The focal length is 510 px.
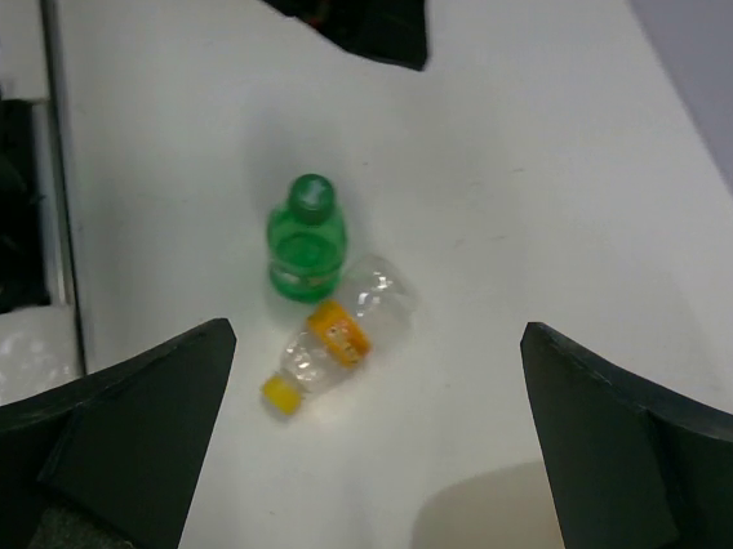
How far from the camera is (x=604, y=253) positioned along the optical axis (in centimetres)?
52.1

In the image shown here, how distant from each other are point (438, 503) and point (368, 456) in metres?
0.069

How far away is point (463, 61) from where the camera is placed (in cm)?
58.2

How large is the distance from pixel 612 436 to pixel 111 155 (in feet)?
1.640

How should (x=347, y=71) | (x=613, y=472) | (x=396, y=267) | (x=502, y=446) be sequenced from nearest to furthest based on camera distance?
(x=613, y=472) → (x=502, y=446) → (x=396, y=267) → (x=347, y=71)

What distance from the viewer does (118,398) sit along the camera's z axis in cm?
9.3

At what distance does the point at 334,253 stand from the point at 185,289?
0.154 metres

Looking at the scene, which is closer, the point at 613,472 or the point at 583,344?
the point at 613,472

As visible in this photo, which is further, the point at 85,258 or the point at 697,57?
the point at 697,57

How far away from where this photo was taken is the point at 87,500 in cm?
8.5

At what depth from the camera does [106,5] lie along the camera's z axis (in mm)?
534

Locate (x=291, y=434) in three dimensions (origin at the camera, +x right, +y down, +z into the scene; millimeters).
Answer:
(-61, 131, 417)

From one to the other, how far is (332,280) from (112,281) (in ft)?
0.620

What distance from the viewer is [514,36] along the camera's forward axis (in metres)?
0.607

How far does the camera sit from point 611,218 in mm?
537

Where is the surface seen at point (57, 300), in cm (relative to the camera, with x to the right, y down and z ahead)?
(-24.8, 2.1, 41.8)

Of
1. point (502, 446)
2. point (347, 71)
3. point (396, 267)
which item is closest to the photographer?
point (502, 446)

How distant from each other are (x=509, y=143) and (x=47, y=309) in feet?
1.531

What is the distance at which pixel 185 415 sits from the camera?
4.77 inches

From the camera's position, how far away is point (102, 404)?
3.51 inches

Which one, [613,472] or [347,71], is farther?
[347,71]

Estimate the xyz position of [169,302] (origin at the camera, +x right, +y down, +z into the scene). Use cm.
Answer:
(-16.7, 2.3, 43.9)

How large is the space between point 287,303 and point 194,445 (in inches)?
12.96
